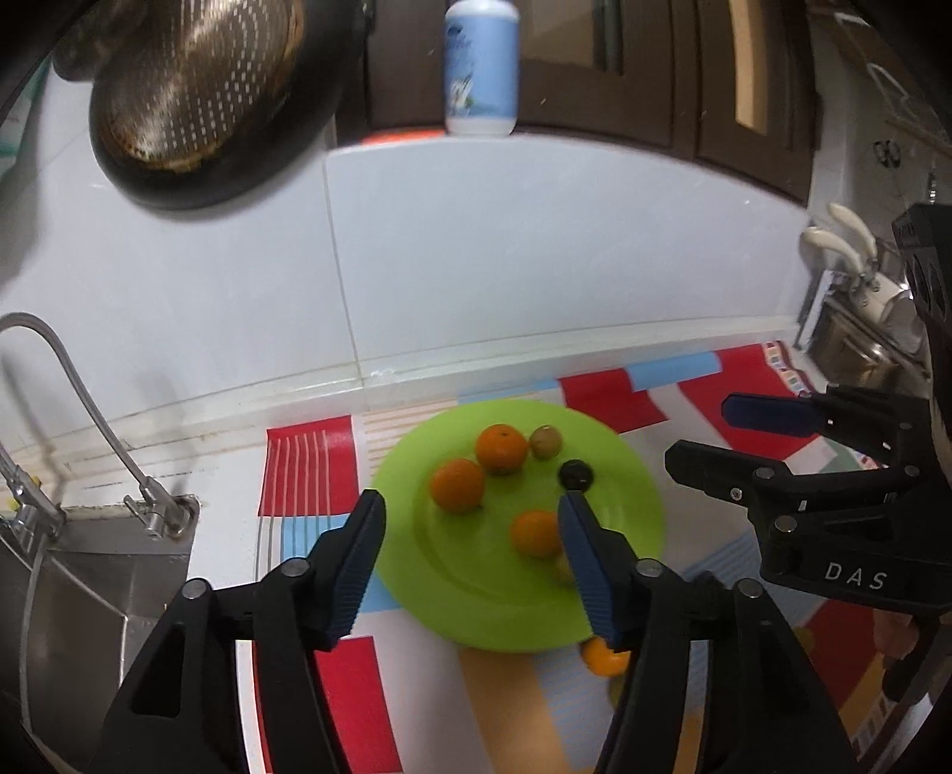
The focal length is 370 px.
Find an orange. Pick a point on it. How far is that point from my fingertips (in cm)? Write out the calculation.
Where the fingertips would meet: pixel (471, 499), depth ≈ 13.1 cm
Orange: pixel (457, 484), depth ≈ 24.3 cm
Forward = object depth − fingertip depth = 24.3 − 13.1 = 11.2 cm
Right of the fingertips ≈ -0.9 cm
Down from the fingertips ≈ 2.0 cm
Straight-line distance = √(forward² + right² + down²) = √(11.2² + (-0.9)² + 2.0²) = 11.4 cm
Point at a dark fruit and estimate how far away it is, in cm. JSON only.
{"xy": [576, 474], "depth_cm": 25.8}
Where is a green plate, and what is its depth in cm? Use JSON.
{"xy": [457, 573], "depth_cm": 22.2}
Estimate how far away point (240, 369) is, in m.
0.284
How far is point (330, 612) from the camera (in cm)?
6.7
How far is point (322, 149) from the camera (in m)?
0.195
